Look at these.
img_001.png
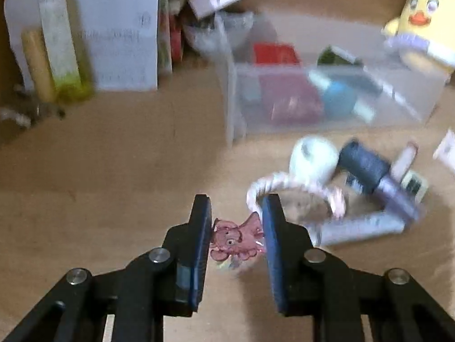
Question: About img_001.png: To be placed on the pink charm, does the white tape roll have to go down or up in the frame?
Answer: down

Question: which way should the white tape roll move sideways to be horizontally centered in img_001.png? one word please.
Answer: left

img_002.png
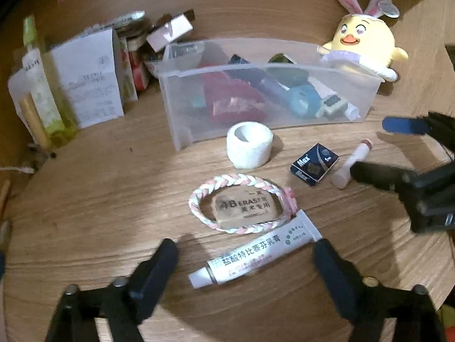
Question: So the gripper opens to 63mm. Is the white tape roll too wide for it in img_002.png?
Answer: No.

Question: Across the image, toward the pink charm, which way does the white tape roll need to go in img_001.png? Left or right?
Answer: left

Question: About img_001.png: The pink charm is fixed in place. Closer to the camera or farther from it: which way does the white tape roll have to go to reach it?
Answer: closer

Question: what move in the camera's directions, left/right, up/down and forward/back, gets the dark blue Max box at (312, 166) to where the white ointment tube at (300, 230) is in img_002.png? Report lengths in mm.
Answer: left: 23 / down: 47 / back: 43

